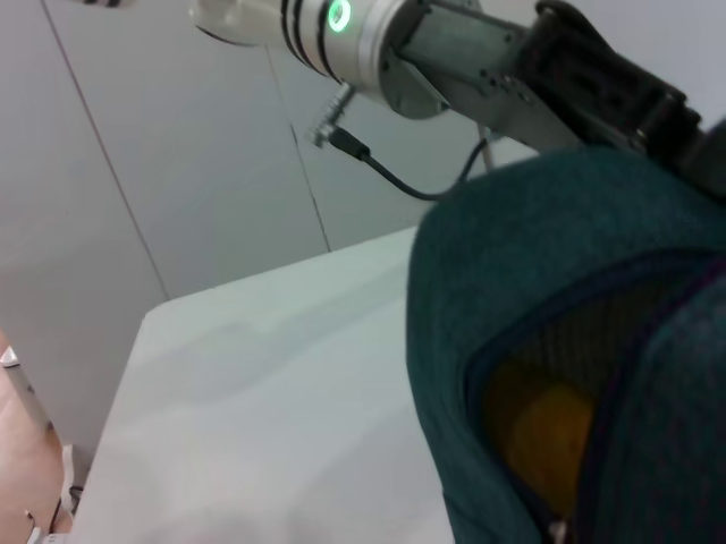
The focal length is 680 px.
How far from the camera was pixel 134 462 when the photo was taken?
0.437m

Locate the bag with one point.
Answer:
(545,261)

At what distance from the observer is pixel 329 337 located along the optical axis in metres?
0.534

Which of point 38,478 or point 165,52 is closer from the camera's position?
point 165,52

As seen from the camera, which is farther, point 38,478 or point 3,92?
point 38,478

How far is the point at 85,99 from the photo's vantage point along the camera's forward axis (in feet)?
4.384

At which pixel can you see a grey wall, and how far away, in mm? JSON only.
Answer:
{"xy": [171, 149], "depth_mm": 1393}

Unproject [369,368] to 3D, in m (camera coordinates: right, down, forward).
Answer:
(-0.001, 0.066, 0.478)

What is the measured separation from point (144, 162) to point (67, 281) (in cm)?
32.7

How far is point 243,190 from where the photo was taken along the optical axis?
1451 mm

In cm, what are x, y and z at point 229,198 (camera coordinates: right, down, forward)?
(-29.7, -15.9, 145.4)

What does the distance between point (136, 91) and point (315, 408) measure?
3.537 feet

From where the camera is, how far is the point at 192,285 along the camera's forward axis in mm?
1532

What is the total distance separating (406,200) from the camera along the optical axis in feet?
4.927

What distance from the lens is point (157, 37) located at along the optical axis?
50.94 inches

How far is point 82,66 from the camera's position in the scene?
4.308ft

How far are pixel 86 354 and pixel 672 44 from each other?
137.1 cm

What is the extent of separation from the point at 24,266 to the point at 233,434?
1219 mm

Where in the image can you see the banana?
(556, 435)
